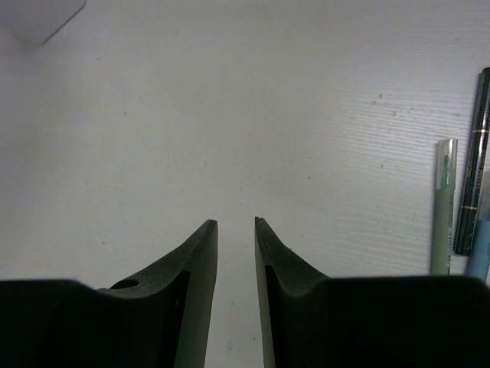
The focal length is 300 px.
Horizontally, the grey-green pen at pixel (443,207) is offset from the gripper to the right.
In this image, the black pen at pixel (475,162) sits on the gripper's right.
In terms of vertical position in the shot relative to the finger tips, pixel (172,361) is further down.
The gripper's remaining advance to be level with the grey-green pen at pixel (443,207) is 0.050 metres.
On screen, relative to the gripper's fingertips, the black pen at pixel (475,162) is higher.
